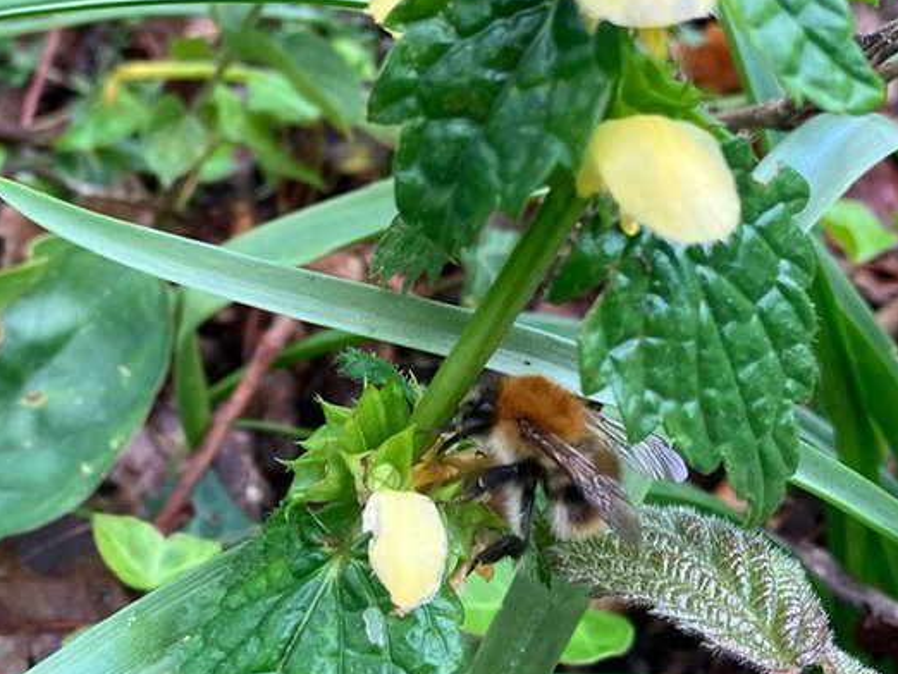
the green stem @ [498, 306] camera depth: 8.6 inches
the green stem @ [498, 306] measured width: 0.2 inches
